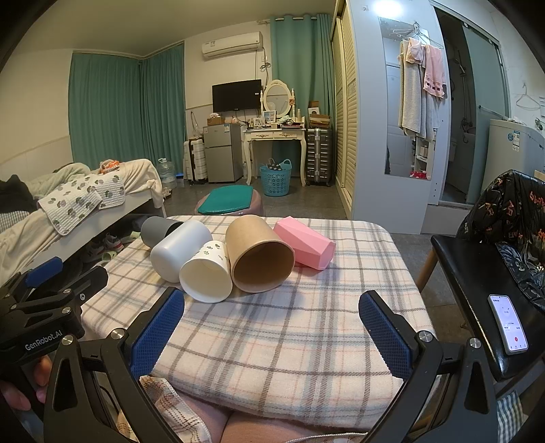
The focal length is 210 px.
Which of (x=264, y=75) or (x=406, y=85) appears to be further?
(x=264, y=75)

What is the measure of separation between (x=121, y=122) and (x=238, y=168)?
7.176 ft

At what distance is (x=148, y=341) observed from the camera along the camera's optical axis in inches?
2.63

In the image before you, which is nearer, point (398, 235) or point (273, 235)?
point (273, 235)

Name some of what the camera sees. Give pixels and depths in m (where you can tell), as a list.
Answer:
- black chair (483,307)
- light grey cup (178,249): 0.297 m
- pink faceted cup (305,247): 0.314 m
- phone (509,324)
- brown paper cup (260,254): 0.332 m
- plaid-covered table (306,324): 0.238 m

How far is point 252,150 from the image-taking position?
2637 mm

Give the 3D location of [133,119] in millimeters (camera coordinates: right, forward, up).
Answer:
(-2381, 2633, 1876)

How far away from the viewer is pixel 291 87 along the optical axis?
230.5cm

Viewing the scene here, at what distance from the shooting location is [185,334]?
0.733 feet

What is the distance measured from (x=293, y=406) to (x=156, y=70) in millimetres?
4226

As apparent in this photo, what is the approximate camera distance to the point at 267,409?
14.6cm

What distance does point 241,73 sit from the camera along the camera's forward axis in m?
2.34

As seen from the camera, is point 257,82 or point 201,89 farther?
point 201,89

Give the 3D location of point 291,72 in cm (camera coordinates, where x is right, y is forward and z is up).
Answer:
(24.7, 221.3, 207.4)

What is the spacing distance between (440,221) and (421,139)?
26.93 inches

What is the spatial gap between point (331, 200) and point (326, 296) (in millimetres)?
1900

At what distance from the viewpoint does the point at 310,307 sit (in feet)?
0.86

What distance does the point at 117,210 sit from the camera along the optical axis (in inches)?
47.52
